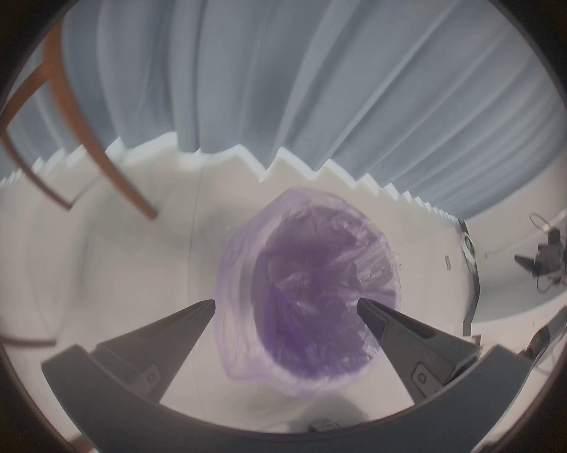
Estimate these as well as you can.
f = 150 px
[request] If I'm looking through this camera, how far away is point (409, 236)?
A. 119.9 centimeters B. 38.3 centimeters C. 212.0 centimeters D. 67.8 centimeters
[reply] D
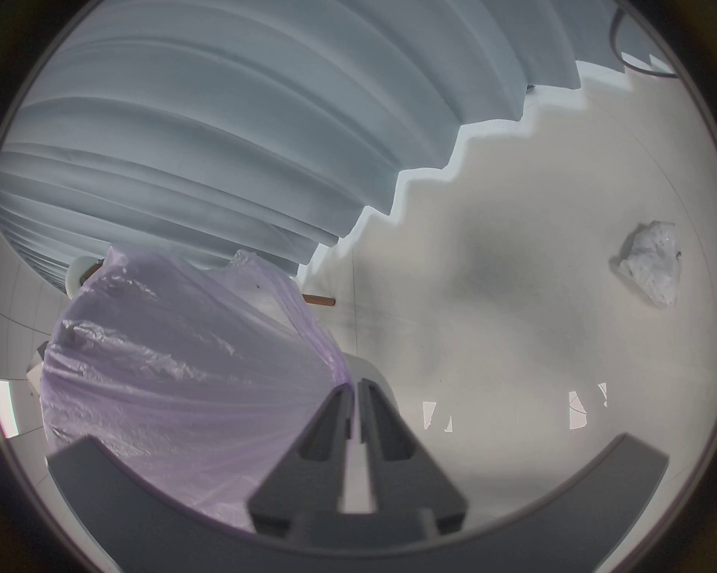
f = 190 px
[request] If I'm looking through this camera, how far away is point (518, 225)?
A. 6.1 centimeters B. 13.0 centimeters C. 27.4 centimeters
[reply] C
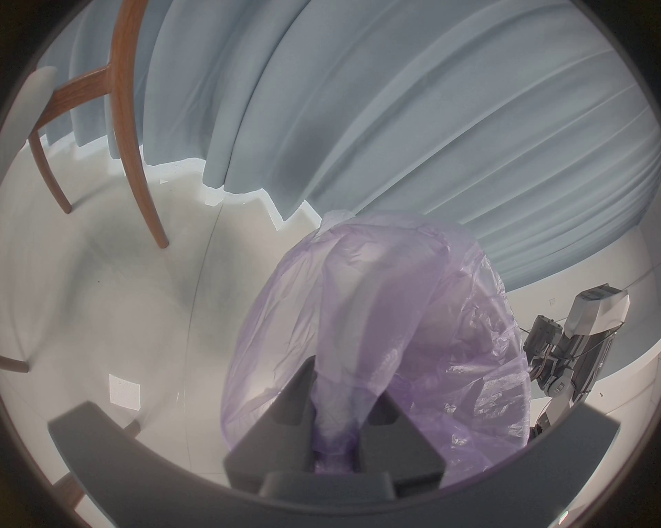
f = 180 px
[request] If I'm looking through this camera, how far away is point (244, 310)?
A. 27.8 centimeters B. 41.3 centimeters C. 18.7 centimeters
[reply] B
